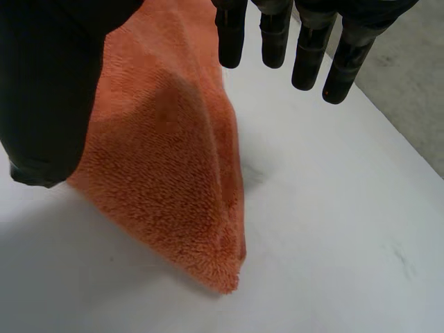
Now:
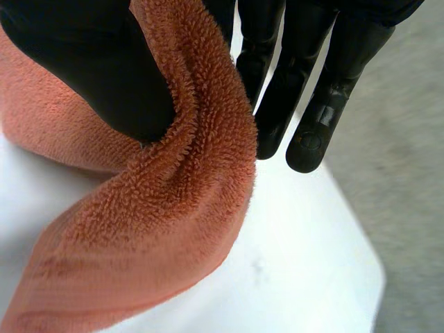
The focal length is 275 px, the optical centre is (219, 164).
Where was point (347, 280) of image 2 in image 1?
out of view
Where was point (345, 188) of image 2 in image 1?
[430, 154]
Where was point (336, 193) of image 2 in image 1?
[422, 161]
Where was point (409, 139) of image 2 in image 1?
out of view
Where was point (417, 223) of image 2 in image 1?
out of view
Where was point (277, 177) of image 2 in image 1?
[371, 150]
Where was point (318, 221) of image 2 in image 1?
[422, 193]
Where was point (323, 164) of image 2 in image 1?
[398, 132]
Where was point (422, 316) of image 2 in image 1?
out of view
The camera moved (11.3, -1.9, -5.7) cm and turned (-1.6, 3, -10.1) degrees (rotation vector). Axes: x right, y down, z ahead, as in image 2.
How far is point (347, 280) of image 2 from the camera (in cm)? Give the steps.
Match in image 1: out of view, so can't triangulate
Depth by eye ≈ 51.5 cm
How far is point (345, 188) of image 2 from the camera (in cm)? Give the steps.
Match in image 1: (430, 154)
Lens distortion: small
With the camera's turn undone = (430, 154) rotated by (1.6, -3, 10.1) degrees = (407, 181)
Shift in x = 407 - 345 = 62 px
Pixels from centre = 407 - 219 = 188 px
Depth = (focal length × move right - pixels from centre × move ahead) / shift = (275 × 11.3 - 188 × (-5.7)) / 62 = (3107.5 - (-1071.6)) / 62 = 4179.1 / 62 = 67.4 cm
